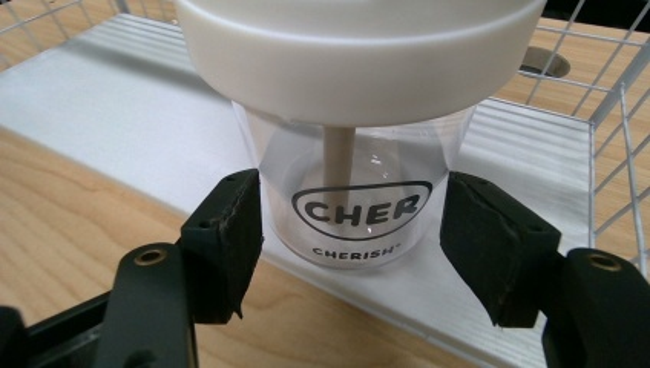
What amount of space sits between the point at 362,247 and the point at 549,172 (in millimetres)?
126

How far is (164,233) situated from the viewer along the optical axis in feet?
0.56

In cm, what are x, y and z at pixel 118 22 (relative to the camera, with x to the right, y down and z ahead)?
(-18.7, -14.7, 30.1)

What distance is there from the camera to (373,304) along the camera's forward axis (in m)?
0.13

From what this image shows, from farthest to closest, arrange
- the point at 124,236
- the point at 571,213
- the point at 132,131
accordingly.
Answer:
the point at 132,131 > the point at 124,236 > the point at 571,213

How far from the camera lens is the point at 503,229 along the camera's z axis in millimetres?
72

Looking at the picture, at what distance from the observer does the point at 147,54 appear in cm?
25.9

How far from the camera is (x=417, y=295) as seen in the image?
0.13 metres

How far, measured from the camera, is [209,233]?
2.71 inches

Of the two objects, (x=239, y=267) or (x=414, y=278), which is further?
(x=414, y=278)

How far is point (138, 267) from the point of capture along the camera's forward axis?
0.06m

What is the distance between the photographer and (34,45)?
1.016 ft

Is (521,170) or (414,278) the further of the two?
(521,170)

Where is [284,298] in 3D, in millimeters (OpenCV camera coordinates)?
(-18, 50, 146)

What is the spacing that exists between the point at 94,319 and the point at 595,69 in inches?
13.13

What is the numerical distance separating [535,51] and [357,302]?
26.3 centimetres

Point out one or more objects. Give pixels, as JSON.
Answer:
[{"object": "clear jar", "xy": [356, 190]}]

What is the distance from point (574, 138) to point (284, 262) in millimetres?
169
